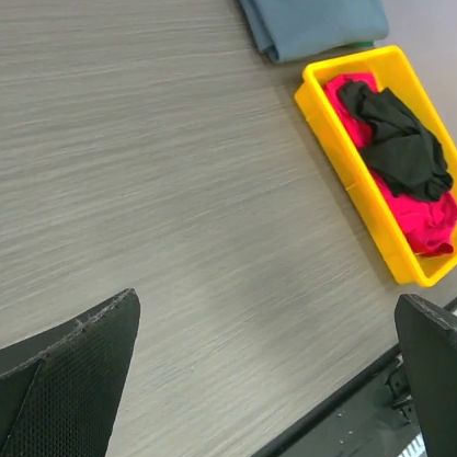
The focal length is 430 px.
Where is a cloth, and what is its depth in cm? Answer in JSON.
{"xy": [299, 19], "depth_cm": 64.8}
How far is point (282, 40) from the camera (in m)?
0.630
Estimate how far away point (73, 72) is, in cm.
50.8
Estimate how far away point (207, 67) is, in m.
0.611
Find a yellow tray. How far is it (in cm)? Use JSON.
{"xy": [392, 70], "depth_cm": 77.2}
